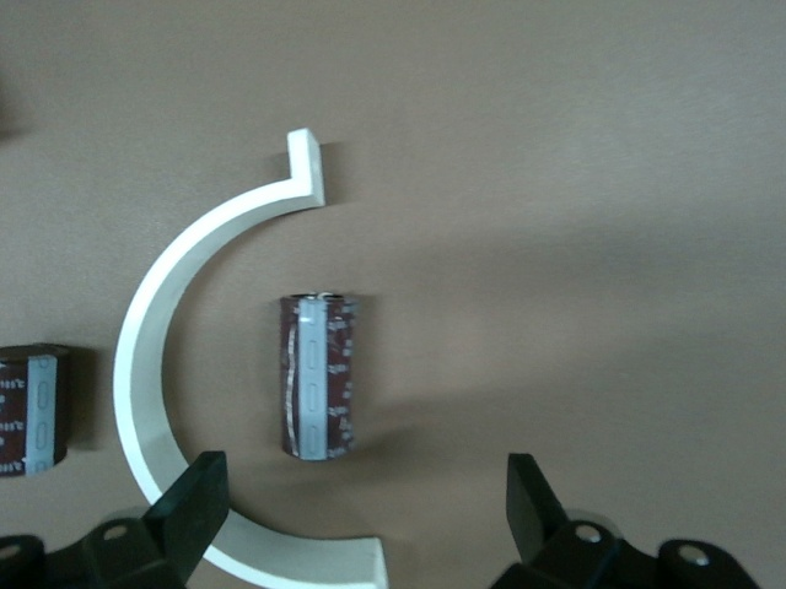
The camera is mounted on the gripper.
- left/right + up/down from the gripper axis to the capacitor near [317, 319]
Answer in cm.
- left by 1.9 cm; up by 5.4 cm
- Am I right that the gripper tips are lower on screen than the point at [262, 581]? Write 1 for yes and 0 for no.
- 0
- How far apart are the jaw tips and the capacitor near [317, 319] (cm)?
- 5.9 cm
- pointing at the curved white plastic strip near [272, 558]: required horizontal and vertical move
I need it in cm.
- left by 4.2 cm; down by 4.8 cm
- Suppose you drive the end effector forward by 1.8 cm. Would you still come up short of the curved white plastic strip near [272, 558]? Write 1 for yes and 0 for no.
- 1
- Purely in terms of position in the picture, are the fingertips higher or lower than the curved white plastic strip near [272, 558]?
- higher
